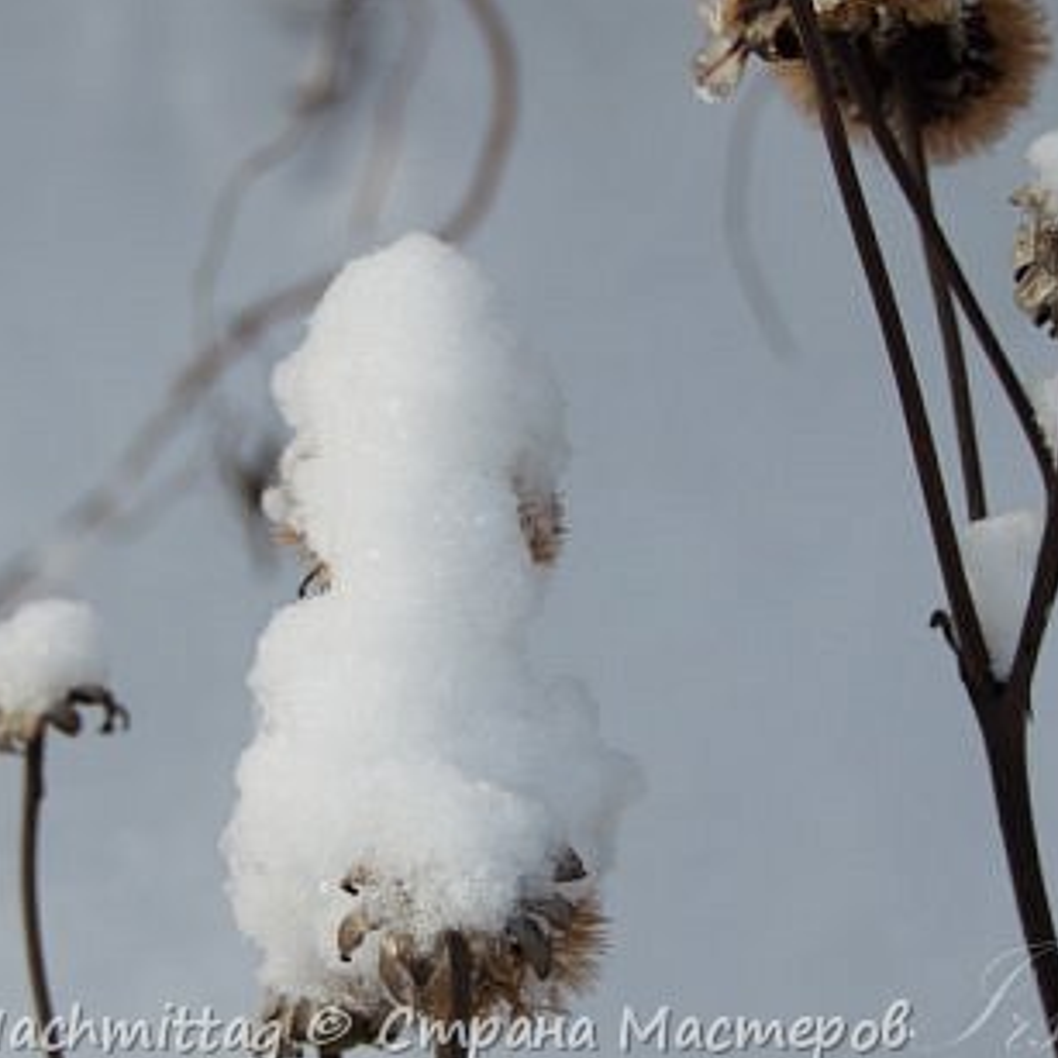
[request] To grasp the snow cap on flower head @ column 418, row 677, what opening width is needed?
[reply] around 2.5 cm
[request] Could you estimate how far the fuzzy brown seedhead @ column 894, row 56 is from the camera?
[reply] around 28.9 cm
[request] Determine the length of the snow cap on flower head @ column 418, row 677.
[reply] around 5.7 cm
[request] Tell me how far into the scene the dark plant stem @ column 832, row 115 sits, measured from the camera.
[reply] around 24.4 cm
